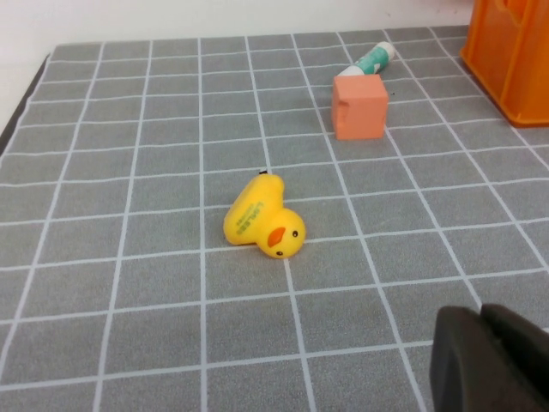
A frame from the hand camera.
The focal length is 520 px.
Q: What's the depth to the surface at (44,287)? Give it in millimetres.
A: 296 millimetres
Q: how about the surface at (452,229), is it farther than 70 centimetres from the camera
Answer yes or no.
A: no
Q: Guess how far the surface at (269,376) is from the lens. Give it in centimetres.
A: 25.1 centimetres
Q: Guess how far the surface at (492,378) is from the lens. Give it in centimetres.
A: 8.1 centimetres
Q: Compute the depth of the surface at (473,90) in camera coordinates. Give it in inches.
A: 18.4 inches
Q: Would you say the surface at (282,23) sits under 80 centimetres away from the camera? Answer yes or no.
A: yes
